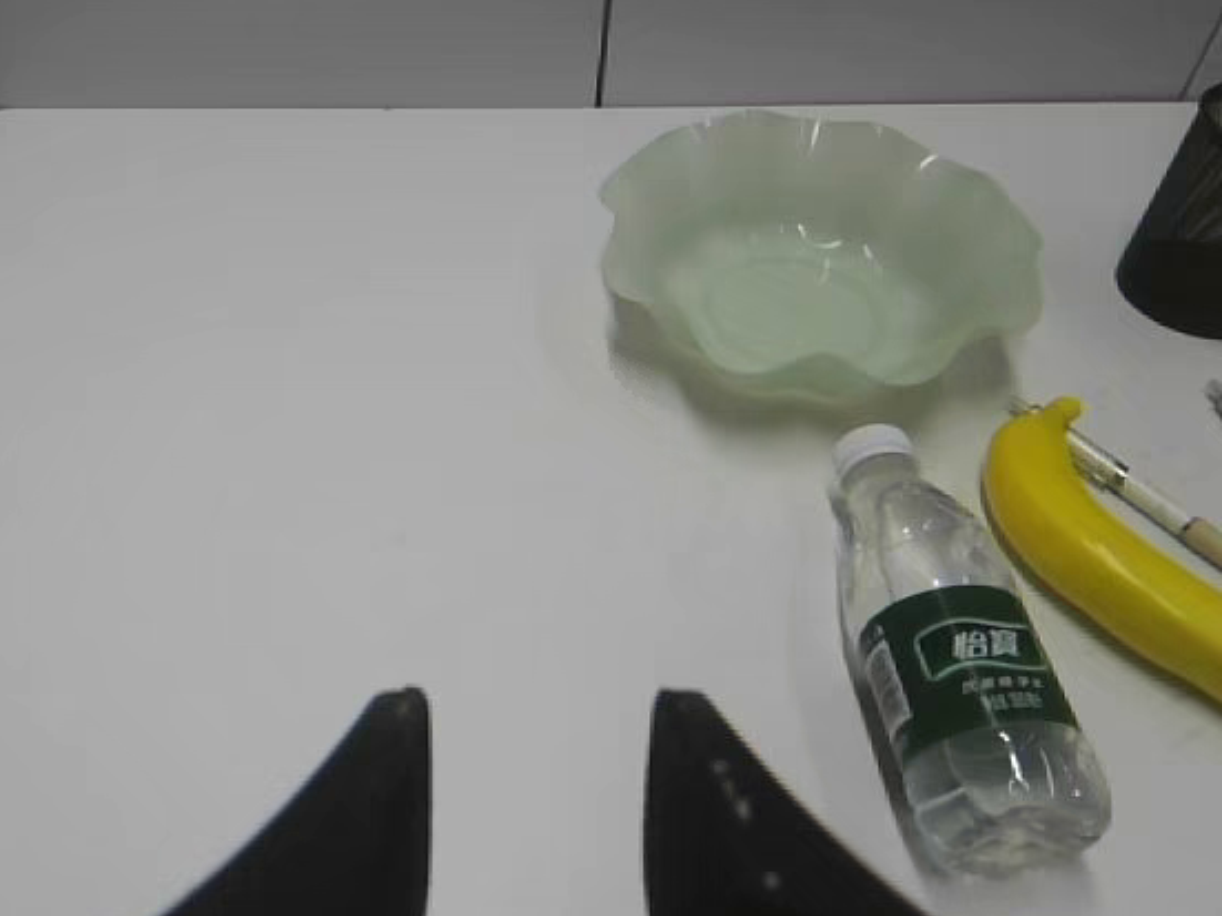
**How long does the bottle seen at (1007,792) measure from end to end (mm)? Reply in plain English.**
My estimate is 175 millimetres.

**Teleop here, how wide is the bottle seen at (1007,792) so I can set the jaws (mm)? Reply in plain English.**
About 55 millimetres across.

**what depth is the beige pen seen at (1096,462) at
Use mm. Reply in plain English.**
About 484 millimetres.

